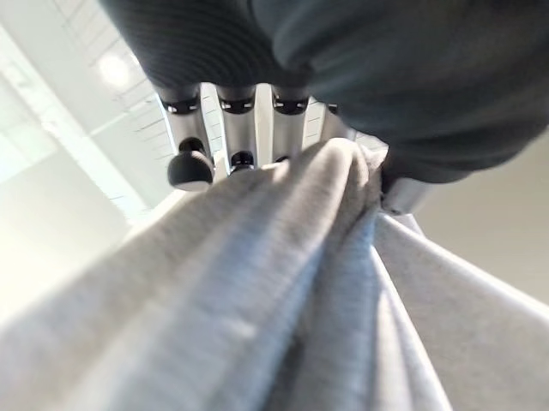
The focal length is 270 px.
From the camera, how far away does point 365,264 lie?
0.269 ft

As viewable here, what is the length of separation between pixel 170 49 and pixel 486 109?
0.254 feet

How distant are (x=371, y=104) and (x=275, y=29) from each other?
28mm

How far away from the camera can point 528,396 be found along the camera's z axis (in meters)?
0.065

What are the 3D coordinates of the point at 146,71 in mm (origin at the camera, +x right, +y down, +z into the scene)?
(-40, -45, 81)

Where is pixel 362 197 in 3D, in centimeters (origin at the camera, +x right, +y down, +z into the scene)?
(3.1, -0.9, 10.2)

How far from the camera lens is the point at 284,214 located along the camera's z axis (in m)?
0.088

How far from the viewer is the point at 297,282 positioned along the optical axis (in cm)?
7.6

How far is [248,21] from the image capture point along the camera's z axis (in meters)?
0.064

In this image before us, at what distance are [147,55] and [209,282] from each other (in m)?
0.065

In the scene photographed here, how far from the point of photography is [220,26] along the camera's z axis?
6.5 cm

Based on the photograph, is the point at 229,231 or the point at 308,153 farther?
the point at 308,153

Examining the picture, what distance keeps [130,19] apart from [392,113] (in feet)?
0.223

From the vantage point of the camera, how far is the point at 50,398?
0.062 metres

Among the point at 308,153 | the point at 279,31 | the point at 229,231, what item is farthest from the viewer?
the point at 308,153

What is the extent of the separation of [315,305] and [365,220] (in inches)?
1.49

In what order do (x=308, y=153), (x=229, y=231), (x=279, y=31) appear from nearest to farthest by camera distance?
1. (x=279, y=31)
2. (x=229, y=231)
3. (x=308, y=153)

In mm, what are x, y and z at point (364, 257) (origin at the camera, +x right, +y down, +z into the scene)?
(26, 11, 84)

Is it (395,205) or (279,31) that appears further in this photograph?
(395,205)

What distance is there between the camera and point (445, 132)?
0.065 meters

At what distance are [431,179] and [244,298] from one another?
71 millimetres

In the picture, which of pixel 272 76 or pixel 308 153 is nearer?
pixel 272 76

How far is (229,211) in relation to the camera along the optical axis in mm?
91
